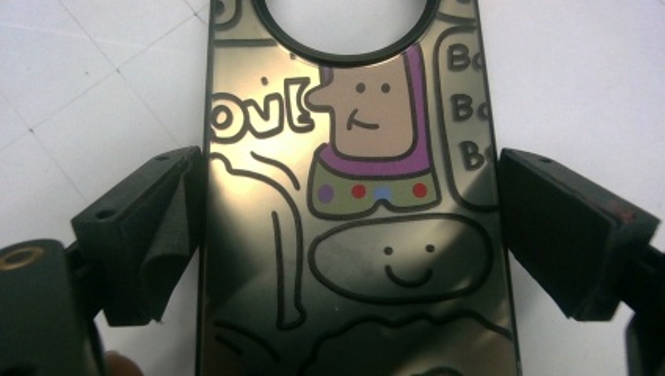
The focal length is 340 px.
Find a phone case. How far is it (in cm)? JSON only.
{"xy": [356, 278], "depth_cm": 7.9}
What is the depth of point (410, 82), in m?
0.088
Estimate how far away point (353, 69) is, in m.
0.089
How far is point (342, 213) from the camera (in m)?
0.082
